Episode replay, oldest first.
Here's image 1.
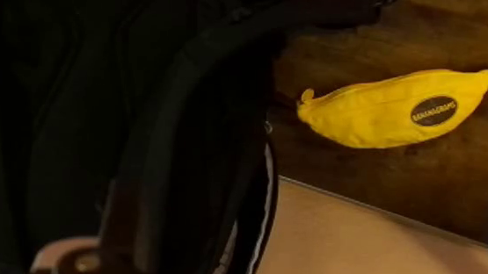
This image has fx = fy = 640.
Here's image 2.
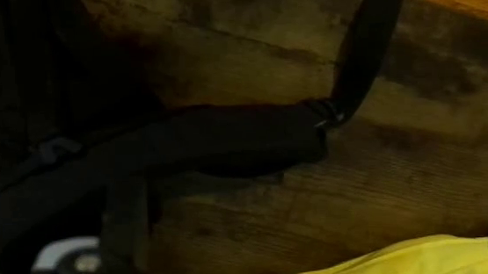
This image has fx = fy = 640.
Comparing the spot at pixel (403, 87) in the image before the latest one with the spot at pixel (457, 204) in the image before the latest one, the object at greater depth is the spot at pixel (457, 204) in the image before the latest one.
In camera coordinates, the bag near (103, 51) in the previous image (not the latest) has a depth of 67.6cm.
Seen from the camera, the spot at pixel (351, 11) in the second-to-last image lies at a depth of 68.6cm.
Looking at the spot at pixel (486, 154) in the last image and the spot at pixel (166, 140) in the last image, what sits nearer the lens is the spot at pixel (166, 140) in the last image.
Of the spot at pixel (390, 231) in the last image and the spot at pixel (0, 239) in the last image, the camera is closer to the spot at pixel (0, 239) in the last image.
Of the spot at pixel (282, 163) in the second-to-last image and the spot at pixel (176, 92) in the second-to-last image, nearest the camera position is the spot at pixel (176, 92) in the second-to-last image.
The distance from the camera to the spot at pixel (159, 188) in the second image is 41.1cm.
